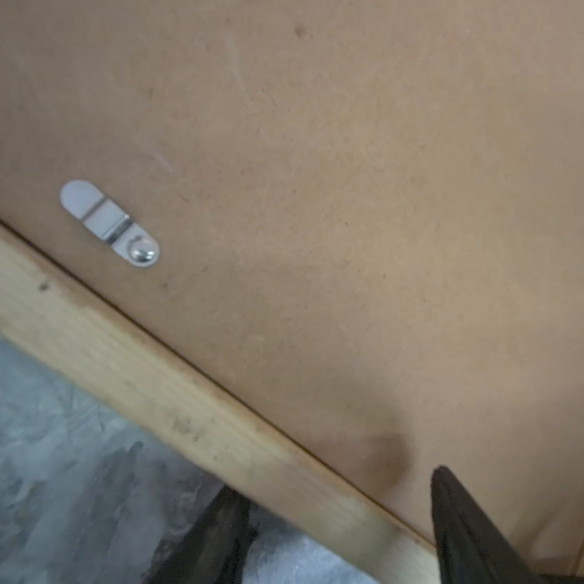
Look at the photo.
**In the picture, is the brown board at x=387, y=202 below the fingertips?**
No.

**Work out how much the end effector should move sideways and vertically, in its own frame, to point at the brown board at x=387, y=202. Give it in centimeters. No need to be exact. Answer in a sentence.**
The in-plane displacement from the gripper axis to the brown board at x=387, y=202 amounts to 2cm to the right and 7cm up.

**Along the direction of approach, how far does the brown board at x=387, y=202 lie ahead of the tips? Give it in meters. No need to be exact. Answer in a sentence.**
Projected onto the approach axis, the distance from the fingertips to the brown board at x=387, y=202 comes to 0.05m.

